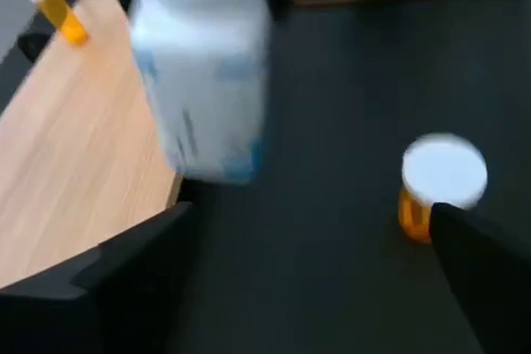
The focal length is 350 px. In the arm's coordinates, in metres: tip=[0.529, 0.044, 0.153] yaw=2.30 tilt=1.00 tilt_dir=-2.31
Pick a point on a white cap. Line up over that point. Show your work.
White cap: pixel (444, 167)
Where the gripper would land: (333, 327)
Offset right in the image ≈ 0.072 m
Offset up in the image ≈ 0.067 m
Image right, in the arm's axes = (cos(yaw), sin(yaw)) = (cos(2.30), sin(2.30)) = (-0.666, 0.746)
Image up, in the arm's axes = (-sin(yaw), cos(yaw)) = (-0.746, -0.666)
Move = offset right × image right + offset up × image up = 0.072 × (-0.666, 0.746) + 0.067 × (-0.746, -0.666) = (-0.098, 0.009) m
Goal = tip + move = (0.529, 0.044) + (-0.098, 0.009) = (0.431, 0.053) m
Distance to move = √((-0.098)² + 0.009²) = 0.098 m
Lined up to begin with (within 0.02 m)? 0.098 ≥ 0.02, so no
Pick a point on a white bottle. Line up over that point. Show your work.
White bottle: pixel (201, 13)
Where the gripper would land: (333, 327)
Offset right in the image ≈ -0.020 m
Offset up in the image ≈ 0.031 m
Image right, in the arm's axes = (cos(yaw), sin(yaw)) = (cos(2.30), sin(2.30)) = (-0.666, 0.746)
Image up, in the arm's axes = (-sin(yaw), cos(yaw)) = (-0.746, -0.666)
Move = offset right × image right + offset up × image up = -0.020 × (-0.666, 0.746) + 0.031 × (-0.746, -0.666) = (-0.010, -0.036) m
Goal = tip + move = (0.529, 0.044) + (-0.010, -0.036) = (0.519, 0.008) m
Distance to move = √((-0.010)² + (-0.036)²) = 0.037 m
Lined up to begin with (within 0.02 m)? 0.037 ≥ 0.02, so no
